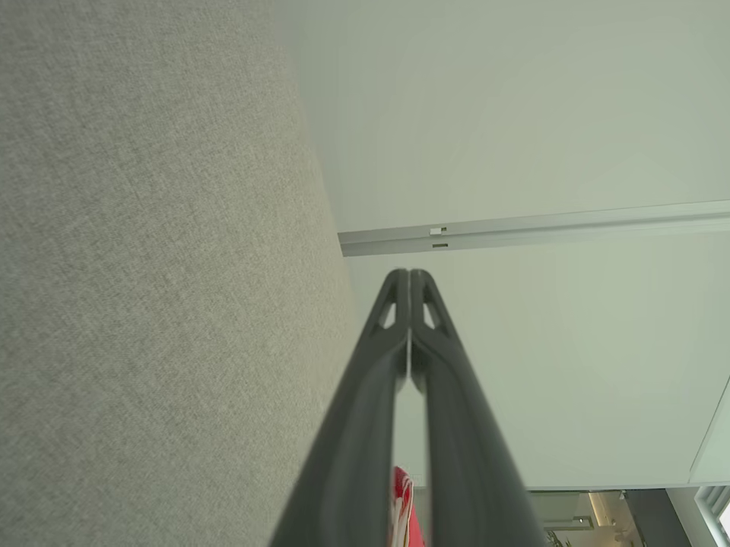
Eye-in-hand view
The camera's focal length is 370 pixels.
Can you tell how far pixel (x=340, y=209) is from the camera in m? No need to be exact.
0.81m
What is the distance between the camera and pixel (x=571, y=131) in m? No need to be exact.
0.64m
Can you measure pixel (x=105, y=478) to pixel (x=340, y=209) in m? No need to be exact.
0.69m
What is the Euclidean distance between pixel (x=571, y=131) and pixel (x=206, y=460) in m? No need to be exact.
0.73m
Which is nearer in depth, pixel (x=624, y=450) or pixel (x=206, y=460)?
Pixel (x=206, y=460)
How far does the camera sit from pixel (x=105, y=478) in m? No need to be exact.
0.17m
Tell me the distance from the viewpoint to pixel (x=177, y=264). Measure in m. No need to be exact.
0.21m
